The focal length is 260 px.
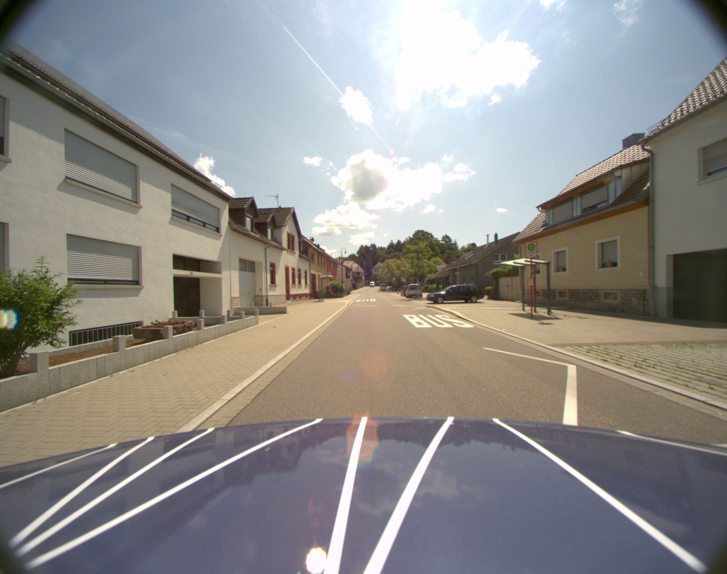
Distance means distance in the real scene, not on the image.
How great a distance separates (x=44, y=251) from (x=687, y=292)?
2068 cm

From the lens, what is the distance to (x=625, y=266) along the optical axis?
38.4ft

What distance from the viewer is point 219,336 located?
7.63m

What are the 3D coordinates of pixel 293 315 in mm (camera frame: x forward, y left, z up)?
(14229, 3997, -1417)

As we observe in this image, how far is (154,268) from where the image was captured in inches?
377

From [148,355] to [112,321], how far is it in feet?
14.8

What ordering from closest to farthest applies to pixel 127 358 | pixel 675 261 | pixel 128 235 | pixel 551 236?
pixel 127 358 < pixel 128 235 < pixel 675 261 < pixel 551 236

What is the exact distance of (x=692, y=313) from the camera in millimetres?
9500

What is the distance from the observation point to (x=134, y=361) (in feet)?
16.2

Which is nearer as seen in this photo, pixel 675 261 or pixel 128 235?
pixel 128 235

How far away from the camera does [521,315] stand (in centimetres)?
1059

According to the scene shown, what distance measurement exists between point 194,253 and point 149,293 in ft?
9.57

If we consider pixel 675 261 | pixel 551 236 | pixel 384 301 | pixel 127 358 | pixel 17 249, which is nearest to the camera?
pixel 127 358

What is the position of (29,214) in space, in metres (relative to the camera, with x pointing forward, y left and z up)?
(6.17, 8.11, 1.81)

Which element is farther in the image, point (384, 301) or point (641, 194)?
point (384, 301)

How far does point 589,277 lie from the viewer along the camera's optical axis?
13663 mm

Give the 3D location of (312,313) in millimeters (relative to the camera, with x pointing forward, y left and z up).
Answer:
(15516, 3160, -1437)

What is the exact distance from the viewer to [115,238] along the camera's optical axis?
8.21 metres

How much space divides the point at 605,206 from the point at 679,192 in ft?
8.40

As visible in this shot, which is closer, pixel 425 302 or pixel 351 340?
pixel 351 340

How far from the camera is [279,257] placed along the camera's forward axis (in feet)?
71.8

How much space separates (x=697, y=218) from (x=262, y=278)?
21.6 meters

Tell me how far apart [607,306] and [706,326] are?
5903 millimetres
